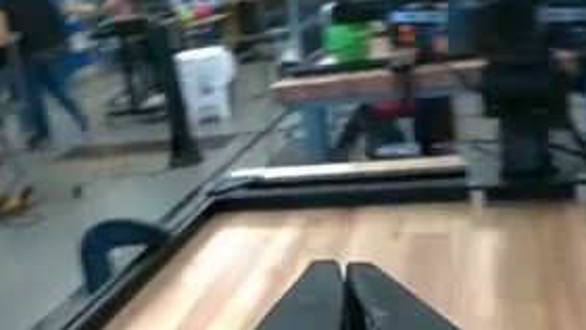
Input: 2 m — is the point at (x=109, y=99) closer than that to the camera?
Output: no
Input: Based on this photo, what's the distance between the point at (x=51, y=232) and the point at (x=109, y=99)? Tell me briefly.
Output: roughly 2.66 m
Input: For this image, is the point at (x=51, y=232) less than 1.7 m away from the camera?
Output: no
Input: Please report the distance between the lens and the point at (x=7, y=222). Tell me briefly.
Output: 4.03 m.
